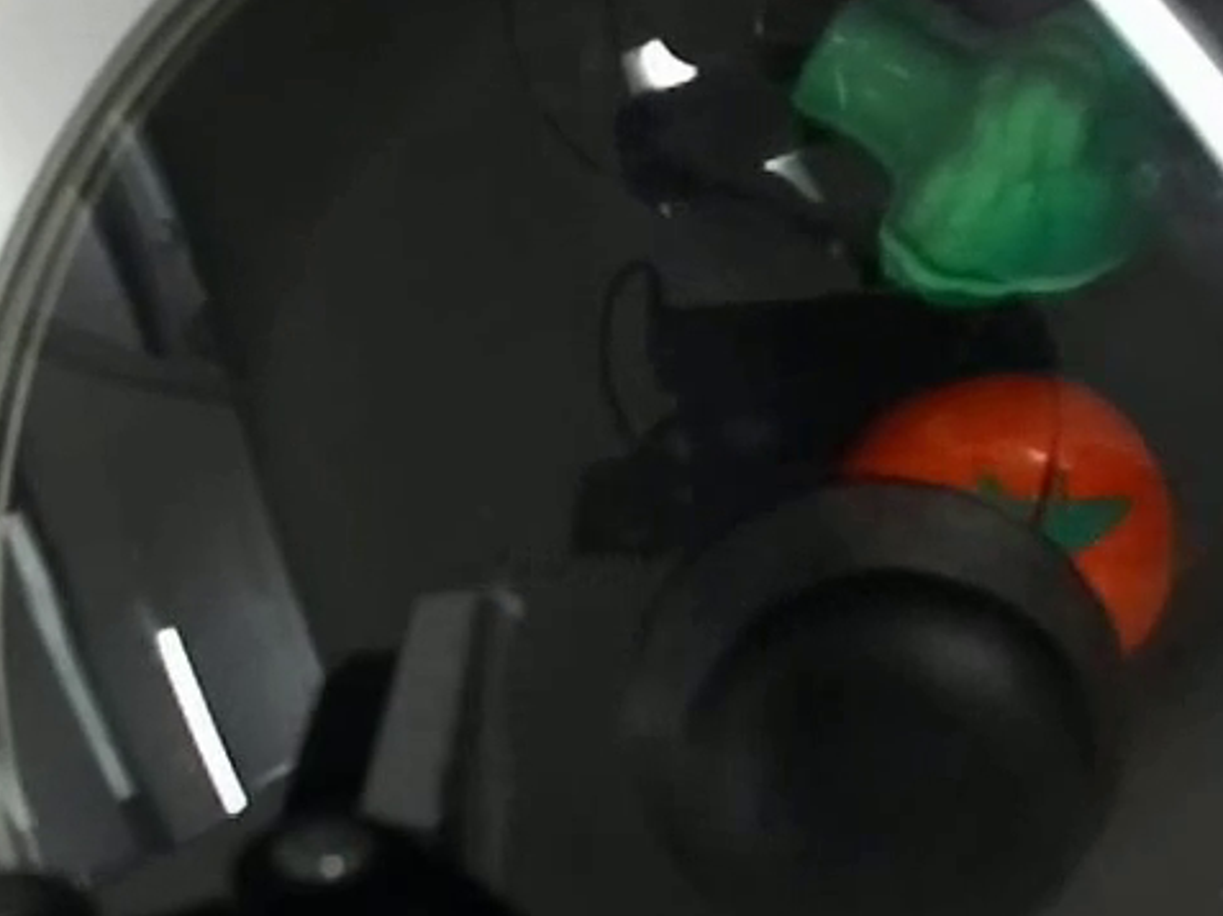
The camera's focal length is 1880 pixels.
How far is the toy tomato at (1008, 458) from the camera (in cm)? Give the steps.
Physical span ~ 5.7 cm
Opposite edges: (911, 398), (1177, 563)
Span in pixels = sqrt((1177 - 911)**2 + (563 - 398)**2) = 313 px
Distance from the camera = focal length * physical span / span in pixels = 1880 * 5.7 / 313 = 34.2 cm
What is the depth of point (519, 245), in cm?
34.5
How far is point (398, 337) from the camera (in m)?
0.348
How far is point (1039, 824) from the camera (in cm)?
19.6
